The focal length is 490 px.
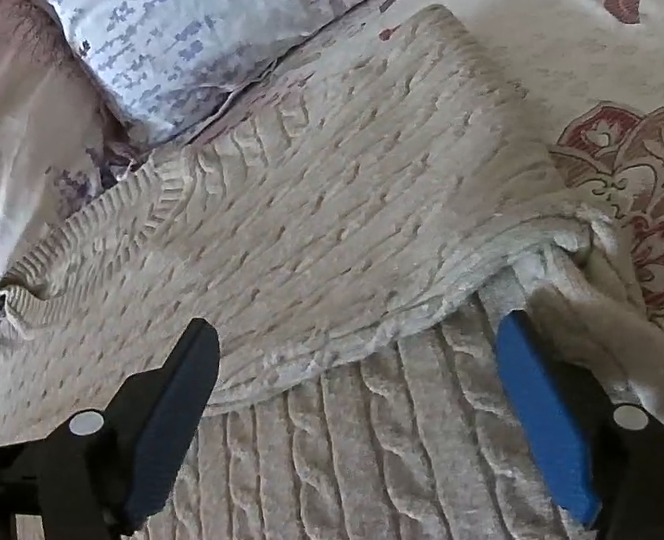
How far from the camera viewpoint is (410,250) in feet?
0.507

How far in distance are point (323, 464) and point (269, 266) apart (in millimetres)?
88

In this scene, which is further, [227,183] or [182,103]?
[182,103]

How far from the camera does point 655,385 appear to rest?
0.287 feet

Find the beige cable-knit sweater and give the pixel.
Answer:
(329, 222)

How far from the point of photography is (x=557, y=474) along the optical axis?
75 millimetres

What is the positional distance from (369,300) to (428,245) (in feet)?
0.085

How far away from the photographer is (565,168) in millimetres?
148

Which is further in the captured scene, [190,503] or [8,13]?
[8,13]

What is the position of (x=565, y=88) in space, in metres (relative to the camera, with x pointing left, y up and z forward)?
(-0.091, 0.068, 0.164)

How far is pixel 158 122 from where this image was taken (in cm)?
32.4

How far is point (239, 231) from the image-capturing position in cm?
22.4

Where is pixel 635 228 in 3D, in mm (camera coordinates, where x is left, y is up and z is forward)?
(-88, 9, 121)

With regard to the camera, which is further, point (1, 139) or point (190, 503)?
point (1, 139)

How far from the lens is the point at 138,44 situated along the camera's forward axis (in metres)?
0.285

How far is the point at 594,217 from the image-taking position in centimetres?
11.3

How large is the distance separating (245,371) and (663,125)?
170mm
